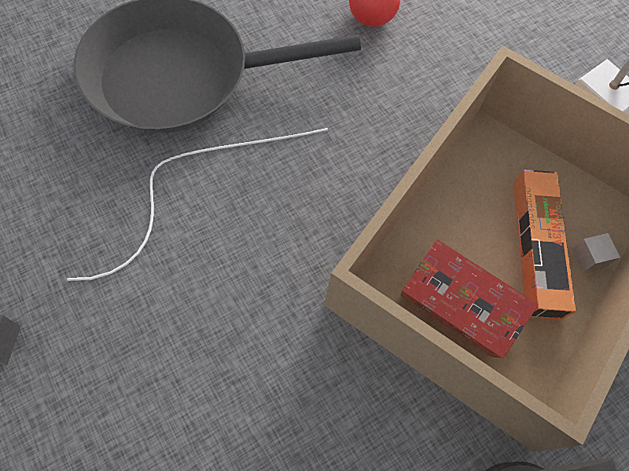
Check if the pan at <172, 63> is closer to camera than the box at <468, 300>.
A. Yes B. No
Answer:
B
Kindly provide the distance between the pan at <172, 63> and the box at <468, 300>.
A. 12 cm B. 122 cm C. 55 cm D. 25 cm
Answer:
C
Which of these is closer to the viewer: the spot at <472, 365> or the spot at <535, 53>?
A. the spot at <535, 53> B. the spot at <472, 365>
Answer:
B
